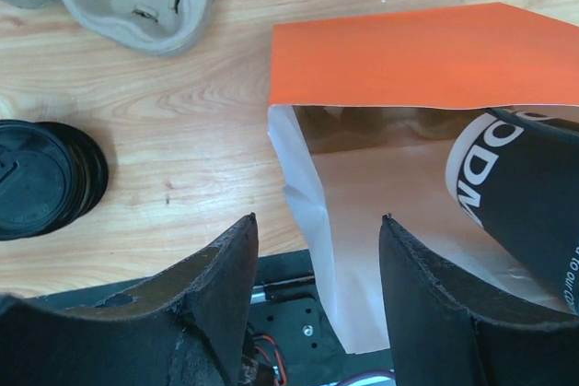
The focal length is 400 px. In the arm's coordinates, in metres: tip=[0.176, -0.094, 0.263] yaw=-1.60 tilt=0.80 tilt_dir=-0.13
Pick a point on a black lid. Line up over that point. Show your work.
Black lid: pixel (4, 171)
Going straight down, the gripper lands at: (292, 170)
Offset right in the image ≈ -0.227 m
Offset up in the image ≈ 0.003 m
Image right, in the arm's axes = (cos(yaw), sin(yaw)) = (cos(-1.60), sin(-1.60)) = (-0.029, -1.000)
Image up, in the arm's axes = (-sin(yaw), cos(yaw)) = (1.000, -0.029)
Move = offset right · image right + offset up · image up = -0.227 · (-0.029, -1.000) + 0.003 · (1.000, -0.029) = (0.010, 0.227) m
New position = tip + move = (0.176, -0.094) + (0.010, 0.227) = (0.186, 0.133) m
Distance to move = √(0.010² + 0.227²) = 0.227 m
Already lined up (within 0.02 m)? 0.227 ≥ 0.02, so no
